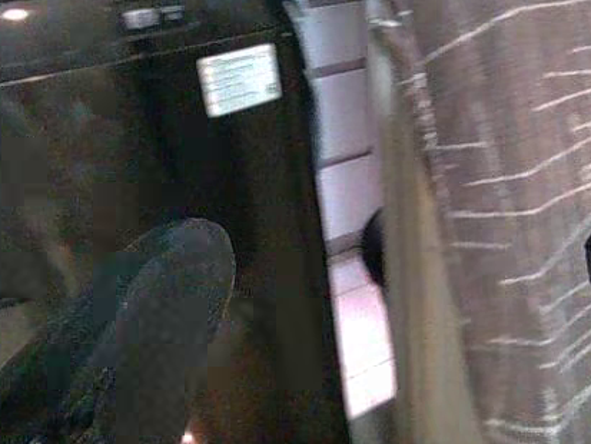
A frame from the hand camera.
<question>What is the length of the white label at its widest or tallest, whichever is longer?
(1) 2.6 cm
(2) 6.6 cm
(3) 10.3 cm
(4) 4.2 cm</question>
<answer>(2)</answer>
<question>To pick up the white label, how wide is it across?
(1) 7.4 cm
(2) 4.6 cm</question>
<answer>(2)</answer>
<question>Guess how far the white label is from the lens.
(1) 323.4 cm
(2) 169.9 cm
(3) 89.2 cm
(4) 46.9 cm</question>
<answer>(4)</answer>
